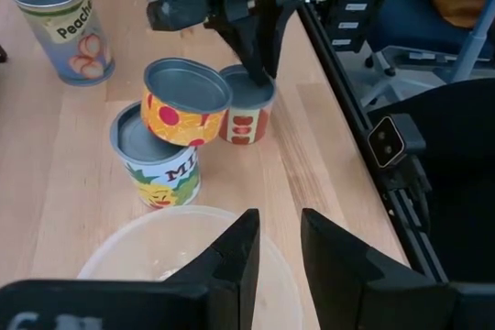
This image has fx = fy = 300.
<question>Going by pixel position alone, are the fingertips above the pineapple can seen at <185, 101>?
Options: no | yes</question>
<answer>no</answer>
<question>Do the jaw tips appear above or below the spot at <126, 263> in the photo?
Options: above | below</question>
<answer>above</answer>
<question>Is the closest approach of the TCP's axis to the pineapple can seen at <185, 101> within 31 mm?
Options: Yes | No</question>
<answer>No</answer>
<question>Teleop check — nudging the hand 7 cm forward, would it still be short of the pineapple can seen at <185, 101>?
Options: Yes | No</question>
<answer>Yes</answer>
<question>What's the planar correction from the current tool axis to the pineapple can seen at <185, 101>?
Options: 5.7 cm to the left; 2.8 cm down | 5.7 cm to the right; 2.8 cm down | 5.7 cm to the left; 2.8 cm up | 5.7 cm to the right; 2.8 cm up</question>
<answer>5.7 cm to the left; 2.8 cm up</answer>
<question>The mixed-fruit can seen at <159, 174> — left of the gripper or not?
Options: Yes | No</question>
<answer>Yes</answer>
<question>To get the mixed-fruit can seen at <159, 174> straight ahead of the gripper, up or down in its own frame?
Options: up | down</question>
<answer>down</answer>
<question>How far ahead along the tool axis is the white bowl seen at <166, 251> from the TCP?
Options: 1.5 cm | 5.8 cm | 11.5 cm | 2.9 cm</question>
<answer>11.5 cm</answer>
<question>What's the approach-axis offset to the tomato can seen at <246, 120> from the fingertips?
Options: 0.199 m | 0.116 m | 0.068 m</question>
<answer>0.199 m</answer>
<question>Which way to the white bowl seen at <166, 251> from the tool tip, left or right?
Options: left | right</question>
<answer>left</answer>
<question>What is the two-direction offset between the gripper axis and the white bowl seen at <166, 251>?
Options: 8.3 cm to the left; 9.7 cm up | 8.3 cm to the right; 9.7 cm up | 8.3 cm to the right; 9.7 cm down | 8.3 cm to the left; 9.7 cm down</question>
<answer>8.3 cm to the left; 9.7 cm down</answer>
